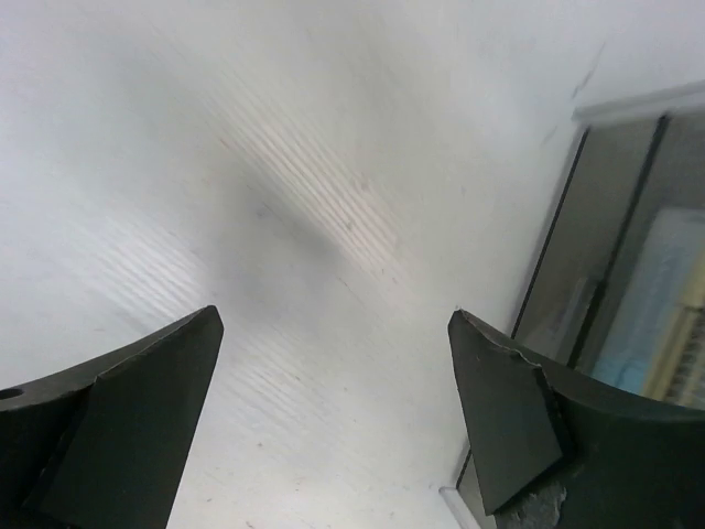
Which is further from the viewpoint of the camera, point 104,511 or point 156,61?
point 156,61

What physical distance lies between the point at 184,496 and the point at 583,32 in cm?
34.0

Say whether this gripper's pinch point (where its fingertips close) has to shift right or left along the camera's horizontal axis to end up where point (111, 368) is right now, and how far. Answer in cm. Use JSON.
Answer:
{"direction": "left", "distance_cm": 4.4}

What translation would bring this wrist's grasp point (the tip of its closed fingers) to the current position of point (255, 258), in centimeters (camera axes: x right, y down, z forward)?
(-4.4, -2.3, 7.2)

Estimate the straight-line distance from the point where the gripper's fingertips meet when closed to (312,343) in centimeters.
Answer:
9.2

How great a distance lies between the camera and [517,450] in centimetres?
9.0

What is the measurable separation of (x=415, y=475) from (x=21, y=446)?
0.250 meters

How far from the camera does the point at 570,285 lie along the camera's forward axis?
0.224m

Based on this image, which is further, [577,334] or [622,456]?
[577,334]

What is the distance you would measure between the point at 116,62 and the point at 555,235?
24.1cm

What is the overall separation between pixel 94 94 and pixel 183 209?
0.062 metres

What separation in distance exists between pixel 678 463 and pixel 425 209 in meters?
0.195

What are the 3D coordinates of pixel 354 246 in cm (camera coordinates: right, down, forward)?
(0.1, -1.3, 23.1)

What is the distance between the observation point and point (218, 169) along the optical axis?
0.684 ft

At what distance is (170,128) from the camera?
0.657 ft

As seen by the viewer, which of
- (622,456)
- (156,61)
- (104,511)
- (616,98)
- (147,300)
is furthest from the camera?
(616,98)

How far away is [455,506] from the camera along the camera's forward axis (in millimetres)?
282

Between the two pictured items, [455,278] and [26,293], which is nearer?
[26,293]

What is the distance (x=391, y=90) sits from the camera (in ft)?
0.718

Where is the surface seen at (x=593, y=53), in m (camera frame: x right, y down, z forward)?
(0.134, -0.122, 0.238)

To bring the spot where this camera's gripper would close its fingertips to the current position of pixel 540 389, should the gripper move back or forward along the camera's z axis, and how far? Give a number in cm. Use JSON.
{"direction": "back", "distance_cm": 6.9}

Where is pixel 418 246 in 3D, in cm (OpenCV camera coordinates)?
(3.6, -1.4, 23.9)

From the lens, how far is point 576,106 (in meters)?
0.243

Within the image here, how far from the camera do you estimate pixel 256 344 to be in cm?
23.1

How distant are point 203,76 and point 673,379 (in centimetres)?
22.8

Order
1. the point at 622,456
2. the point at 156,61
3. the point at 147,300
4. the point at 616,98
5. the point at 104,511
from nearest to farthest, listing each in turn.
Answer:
the point at 622,456
the point at 104,511
the point at 156,61
the point at 147,300
the point at 616,98

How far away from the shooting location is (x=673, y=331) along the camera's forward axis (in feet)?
0.512
